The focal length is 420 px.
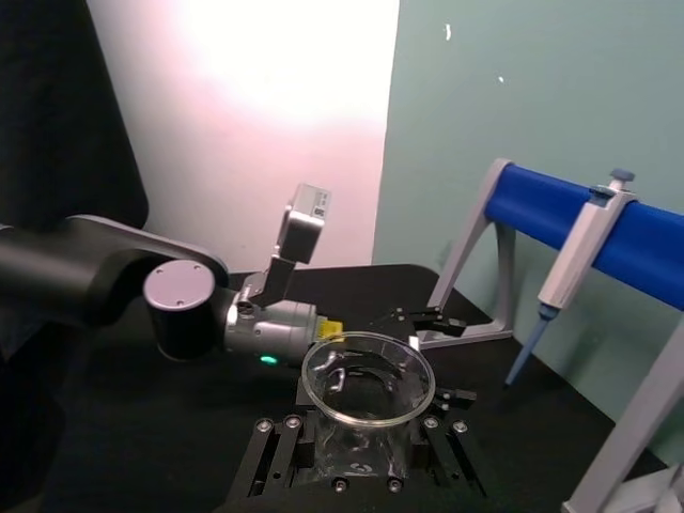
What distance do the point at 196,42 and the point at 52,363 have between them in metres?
0.669

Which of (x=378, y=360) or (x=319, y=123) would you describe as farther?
(x=319, y=123)

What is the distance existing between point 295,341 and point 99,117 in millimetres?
574

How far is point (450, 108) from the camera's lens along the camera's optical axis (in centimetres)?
78.3

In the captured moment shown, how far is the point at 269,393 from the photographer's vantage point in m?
0.489

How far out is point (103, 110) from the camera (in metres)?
0.696

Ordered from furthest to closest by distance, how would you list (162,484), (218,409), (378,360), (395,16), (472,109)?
(395,16) > (472,109) > (218,409) > (162,484) > (378,360)

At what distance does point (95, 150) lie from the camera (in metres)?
0.681

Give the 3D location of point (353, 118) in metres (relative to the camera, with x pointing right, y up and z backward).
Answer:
(0.033, 0.333, -1.010)

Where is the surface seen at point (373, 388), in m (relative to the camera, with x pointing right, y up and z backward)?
(0.014, -0.055, -0.175)

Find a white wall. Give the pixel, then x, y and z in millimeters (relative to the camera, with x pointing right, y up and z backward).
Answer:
(268, 129), at (-163, 293, -969)

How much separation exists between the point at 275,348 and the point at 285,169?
71.8 centimetres

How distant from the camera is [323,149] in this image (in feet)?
3.353

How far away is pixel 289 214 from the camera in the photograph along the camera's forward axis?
0.270 m

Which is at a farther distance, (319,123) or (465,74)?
(319,123)

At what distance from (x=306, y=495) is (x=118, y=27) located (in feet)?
3.165

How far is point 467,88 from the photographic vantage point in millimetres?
732

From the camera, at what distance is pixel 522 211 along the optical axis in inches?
19.08
